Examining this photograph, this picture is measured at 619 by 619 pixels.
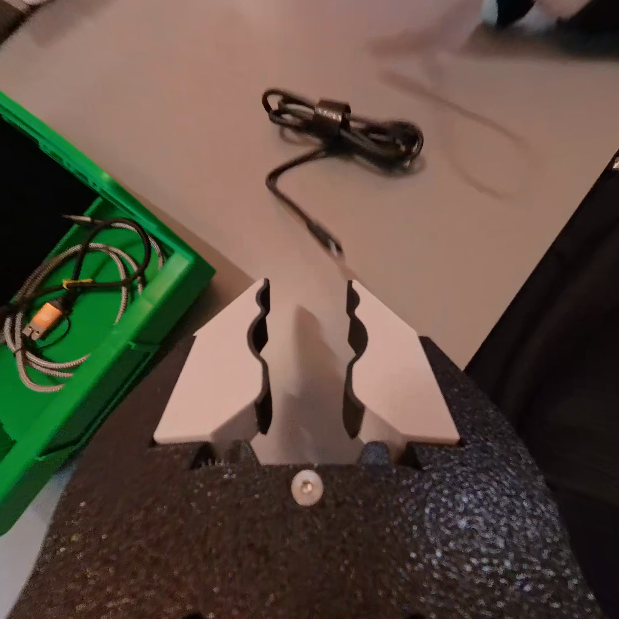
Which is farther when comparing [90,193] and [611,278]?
[90,193]

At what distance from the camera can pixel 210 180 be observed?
223 millimetres

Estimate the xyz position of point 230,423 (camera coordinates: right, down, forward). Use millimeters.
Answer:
(-20, 29, 65)

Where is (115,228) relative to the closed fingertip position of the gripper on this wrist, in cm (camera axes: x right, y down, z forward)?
(-16.6, -5.5, 6.9)

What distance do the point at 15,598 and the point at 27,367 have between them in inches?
6.00

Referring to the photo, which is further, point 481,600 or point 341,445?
point 341,445

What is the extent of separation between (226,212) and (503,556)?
0.763ft

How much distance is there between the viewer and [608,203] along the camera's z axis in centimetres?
21.4

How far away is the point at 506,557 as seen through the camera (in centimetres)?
4.2

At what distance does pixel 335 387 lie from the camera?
0.175m

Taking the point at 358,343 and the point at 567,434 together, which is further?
the point at 567,434

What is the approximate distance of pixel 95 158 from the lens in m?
0.244

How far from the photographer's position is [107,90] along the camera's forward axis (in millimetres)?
261

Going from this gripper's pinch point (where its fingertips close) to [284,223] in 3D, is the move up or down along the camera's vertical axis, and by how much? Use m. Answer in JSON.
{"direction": "up", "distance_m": 0.053}

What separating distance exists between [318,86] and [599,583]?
36.9 centimetres

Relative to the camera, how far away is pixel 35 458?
0.458 ft

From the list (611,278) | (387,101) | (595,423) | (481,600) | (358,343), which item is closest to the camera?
(481,600)

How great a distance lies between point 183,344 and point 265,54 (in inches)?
11.62

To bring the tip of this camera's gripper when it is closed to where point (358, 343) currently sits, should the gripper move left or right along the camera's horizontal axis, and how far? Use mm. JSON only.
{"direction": "right", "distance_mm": 20}

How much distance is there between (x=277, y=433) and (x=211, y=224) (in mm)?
169

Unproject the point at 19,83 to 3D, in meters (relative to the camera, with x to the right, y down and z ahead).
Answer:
(-0.313, -0.243, 0.280)

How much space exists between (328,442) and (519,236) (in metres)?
0.191

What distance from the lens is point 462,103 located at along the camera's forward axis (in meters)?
0.207

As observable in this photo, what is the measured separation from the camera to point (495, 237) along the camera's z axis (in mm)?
182

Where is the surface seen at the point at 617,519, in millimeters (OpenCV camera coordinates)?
(146, 100, 123)

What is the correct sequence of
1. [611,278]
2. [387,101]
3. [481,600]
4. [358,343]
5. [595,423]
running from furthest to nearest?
[387,101], [611,278], [595,423], [358,343], [481,600]

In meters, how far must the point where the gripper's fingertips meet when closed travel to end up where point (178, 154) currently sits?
0.189
